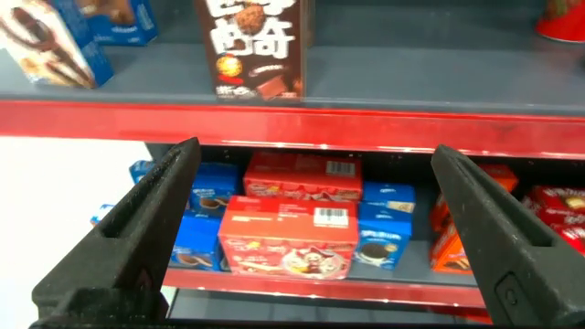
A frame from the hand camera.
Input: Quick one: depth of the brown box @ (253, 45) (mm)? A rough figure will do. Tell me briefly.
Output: 262 millimeters.
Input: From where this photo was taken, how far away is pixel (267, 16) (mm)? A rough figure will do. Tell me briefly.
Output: Roughly 243 millimeters from the viewpoint.
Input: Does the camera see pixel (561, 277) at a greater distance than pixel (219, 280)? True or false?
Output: False.
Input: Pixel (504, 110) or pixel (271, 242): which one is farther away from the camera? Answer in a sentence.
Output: It would be pixel (271, 242).
